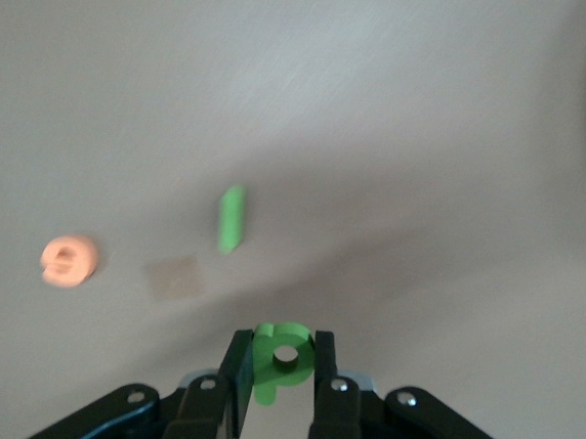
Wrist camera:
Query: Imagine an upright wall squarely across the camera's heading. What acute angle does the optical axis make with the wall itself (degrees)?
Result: 13
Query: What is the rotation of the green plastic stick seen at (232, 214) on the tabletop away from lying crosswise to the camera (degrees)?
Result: 85
